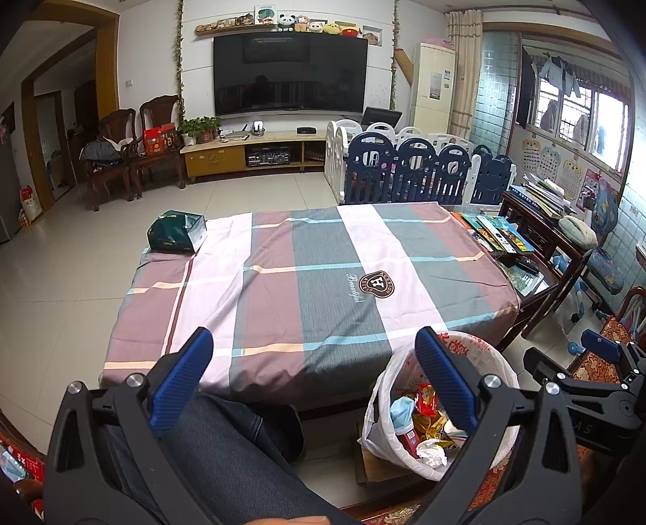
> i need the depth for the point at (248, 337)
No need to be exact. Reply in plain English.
Maybe 16 inches.
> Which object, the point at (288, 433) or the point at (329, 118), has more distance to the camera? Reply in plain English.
Farther: the point at (329, 118)
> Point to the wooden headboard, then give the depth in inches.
This photo doesn't show any wooden headboard.
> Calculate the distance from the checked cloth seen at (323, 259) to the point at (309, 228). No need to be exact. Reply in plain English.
They're about 6 inches apart.
